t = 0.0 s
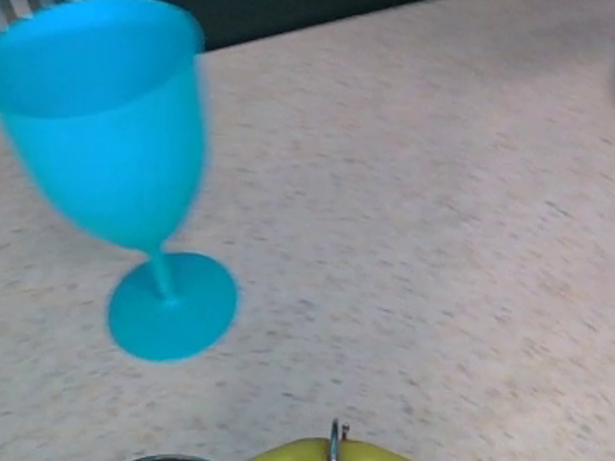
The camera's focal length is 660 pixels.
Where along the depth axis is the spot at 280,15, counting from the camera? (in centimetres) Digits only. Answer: 55.2
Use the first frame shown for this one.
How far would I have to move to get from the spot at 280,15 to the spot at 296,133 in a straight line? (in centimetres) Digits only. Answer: 14.0
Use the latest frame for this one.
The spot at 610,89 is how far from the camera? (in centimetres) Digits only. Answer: 48.2
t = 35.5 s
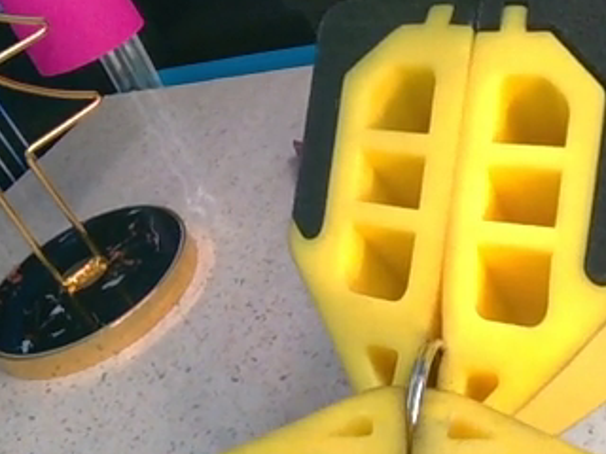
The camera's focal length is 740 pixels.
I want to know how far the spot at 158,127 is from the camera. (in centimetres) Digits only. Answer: 76.3
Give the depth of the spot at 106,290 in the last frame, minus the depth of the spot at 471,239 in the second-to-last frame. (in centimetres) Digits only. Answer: 13.1
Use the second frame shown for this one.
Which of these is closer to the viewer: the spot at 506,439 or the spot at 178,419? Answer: spot at 506,439
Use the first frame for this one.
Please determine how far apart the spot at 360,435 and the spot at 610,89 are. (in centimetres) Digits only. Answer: 33.1
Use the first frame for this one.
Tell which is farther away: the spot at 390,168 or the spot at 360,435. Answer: spot at 390,168
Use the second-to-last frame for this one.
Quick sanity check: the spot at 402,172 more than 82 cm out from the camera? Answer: nope
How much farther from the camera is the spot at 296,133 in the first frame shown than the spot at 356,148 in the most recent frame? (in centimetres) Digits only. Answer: 36.1
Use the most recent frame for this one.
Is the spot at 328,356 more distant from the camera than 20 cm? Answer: yep
